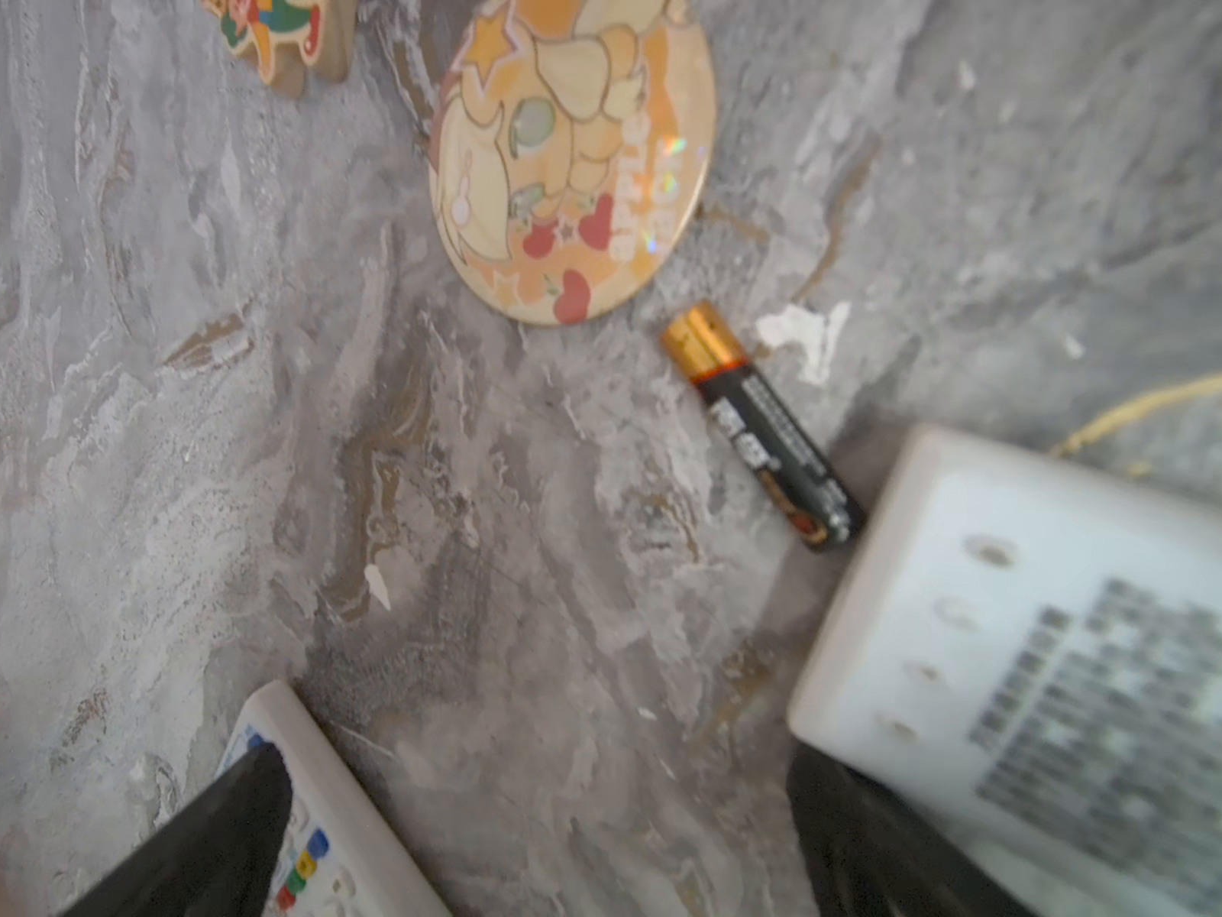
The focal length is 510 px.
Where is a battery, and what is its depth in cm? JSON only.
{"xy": [748, 412], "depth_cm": 8.3}
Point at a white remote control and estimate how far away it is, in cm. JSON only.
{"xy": [347, 870], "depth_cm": 14.1}
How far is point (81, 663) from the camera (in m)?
0.26
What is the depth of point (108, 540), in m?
0.22
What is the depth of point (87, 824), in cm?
29.6
